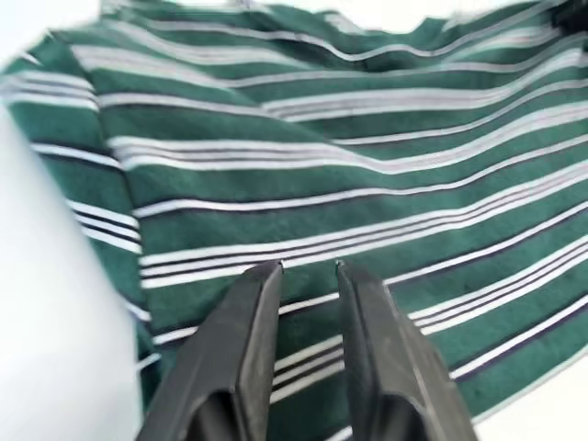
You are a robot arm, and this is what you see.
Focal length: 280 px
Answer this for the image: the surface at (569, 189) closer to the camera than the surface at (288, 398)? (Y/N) N
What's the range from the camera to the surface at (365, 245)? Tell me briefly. Around 120 millimeters.
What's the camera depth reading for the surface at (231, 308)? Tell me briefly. 69 millimeters.
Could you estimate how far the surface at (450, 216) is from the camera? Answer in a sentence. It's about 135 millimeters away.
